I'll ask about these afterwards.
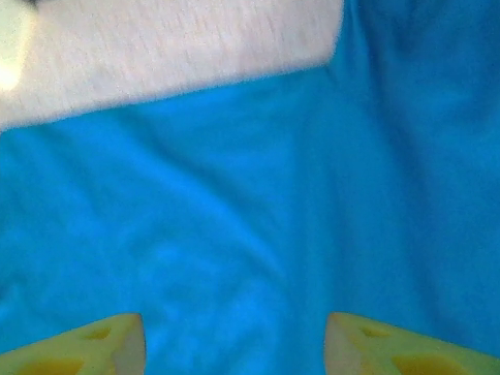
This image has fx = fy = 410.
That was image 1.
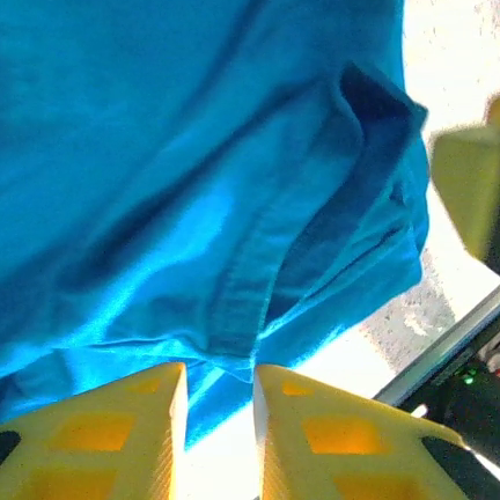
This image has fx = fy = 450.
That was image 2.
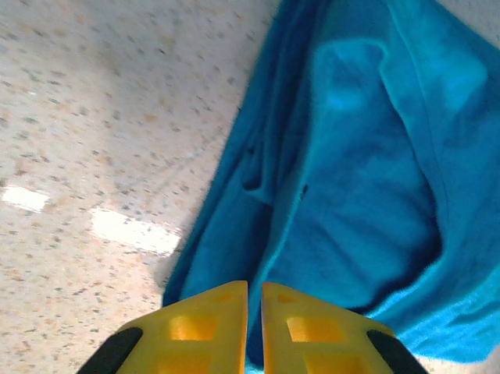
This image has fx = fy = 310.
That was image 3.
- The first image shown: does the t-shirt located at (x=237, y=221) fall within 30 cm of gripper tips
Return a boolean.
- true
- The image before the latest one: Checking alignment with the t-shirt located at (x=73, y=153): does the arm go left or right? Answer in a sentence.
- With the gripper as reference, the t-shirt located at (x=73, y=153) sits to the left.
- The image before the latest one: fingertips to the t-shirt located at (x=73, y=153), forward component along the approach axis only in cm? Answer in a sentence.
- For the fingertips to be even with the t-shirt located at (x=73, y=153), the arm must advance 8.0 cm.
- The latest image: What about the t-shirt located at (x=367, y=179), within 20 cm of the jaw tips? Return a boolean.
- true
